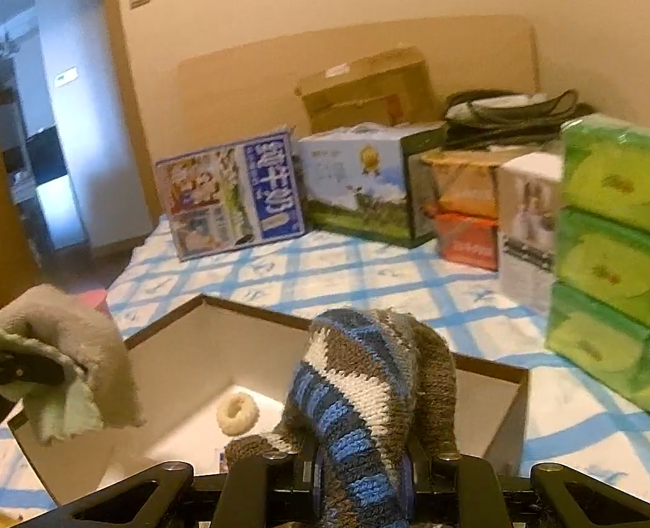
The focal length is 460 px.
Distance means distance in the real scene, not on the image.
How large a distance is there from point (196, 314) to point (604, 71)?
4.348 feet

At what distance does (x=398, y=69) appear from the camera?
1389 mm

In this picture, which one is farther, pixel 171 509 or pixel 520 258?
pixel 520 258

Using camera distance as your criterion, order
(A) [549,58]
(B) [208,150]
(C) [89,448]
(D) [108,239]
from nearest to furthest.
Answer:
(C) [89,448], (B) [208,150], (A) [549,58], (D) [108,239]

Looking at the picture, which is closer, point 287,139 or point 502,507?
point 502,507

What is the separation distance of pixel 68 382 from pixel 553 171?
520 millimetres

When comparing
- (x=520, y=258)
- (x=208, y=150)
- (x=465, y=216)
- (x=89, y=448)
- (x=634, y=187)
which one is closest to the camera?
(x=634, y=187)

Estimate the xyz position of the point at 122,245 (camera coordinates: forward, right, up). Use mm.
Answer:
(3050, -1431, 165)

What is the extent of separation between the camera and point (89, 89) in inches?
103.72

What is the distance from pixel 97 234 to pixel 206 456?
305.4 cm

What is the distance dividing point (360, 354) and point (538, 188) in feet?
1.442

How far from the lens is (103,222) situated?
299.0cm

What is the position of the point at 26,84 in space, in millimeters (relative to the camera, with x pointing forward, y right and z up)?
(2681, -2182, 1382)

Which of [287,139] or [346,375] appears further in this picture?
[287,139]

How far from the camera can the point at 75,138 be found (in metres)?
2.759

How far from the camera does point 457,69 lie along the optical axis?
5.124 feet

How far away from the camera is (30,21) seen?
8.237 ft

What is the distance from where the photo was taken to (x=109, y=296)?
2.863ft

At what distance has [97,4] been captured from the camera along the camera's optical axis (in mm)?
2411

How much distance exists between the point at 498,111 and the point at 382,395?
135.4 centimetres

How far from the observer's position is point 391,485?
3.88 inches

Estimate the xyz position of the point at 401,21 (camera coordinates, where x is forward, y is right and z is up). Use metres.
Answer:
(1.510, 0.257, 0.897)

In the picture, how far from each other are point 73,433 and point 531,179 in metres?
0.514
